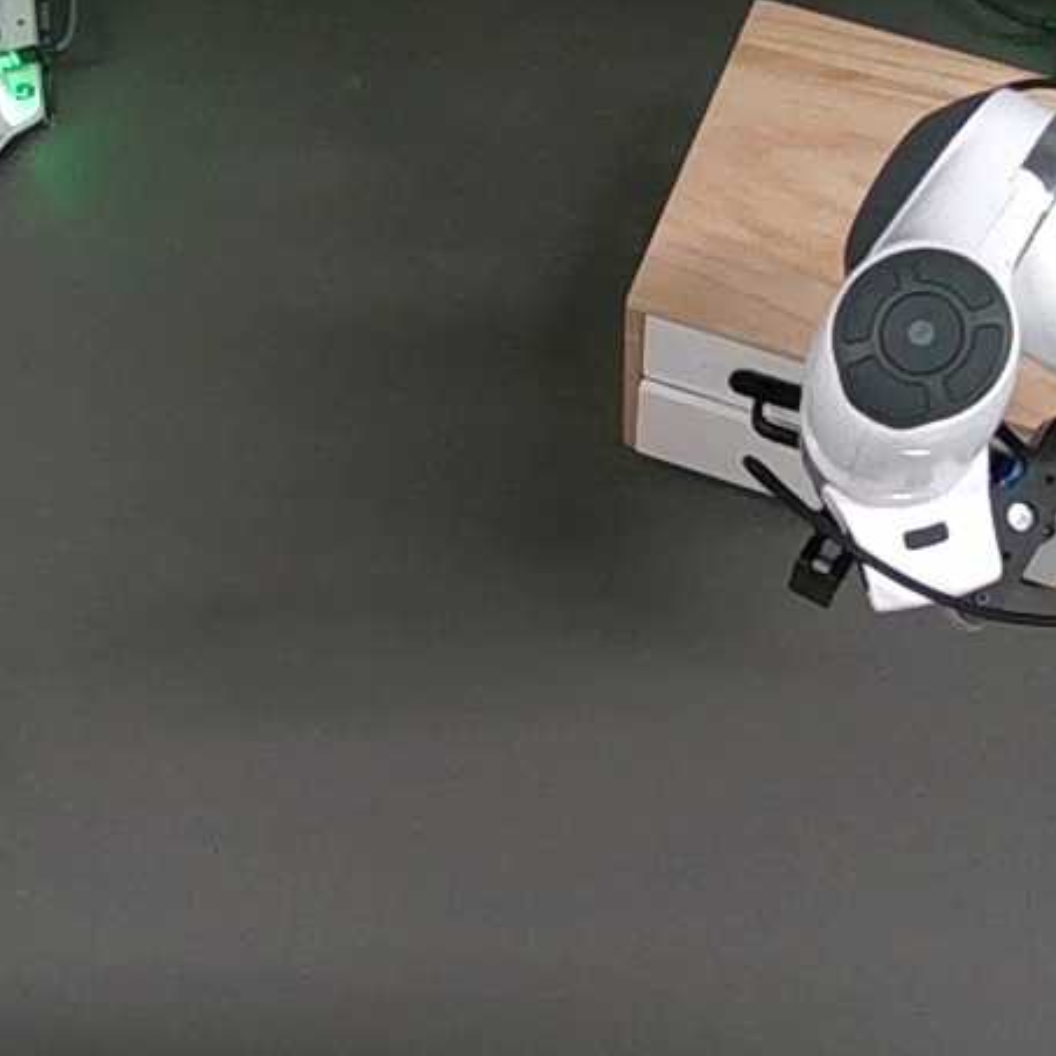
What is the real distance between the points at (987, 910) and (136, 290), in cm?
79.8
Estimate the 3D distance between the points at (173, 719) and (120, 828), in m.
0.09
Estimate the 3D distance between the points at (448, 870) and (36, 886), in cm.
28.7
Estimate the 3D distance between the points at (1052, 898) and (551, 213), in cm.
64.2
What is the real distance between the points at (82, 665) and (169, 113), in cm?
49.1
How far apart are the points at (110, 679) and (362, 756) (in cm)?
19.6
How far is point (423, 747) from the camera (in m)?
1.08
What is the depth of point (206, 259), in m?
1.23
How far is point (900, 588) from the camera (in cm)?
70.3
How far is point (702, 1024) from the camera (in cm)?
100.7
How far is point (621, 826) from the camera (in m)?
1.06
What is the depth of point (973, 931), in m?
1.02
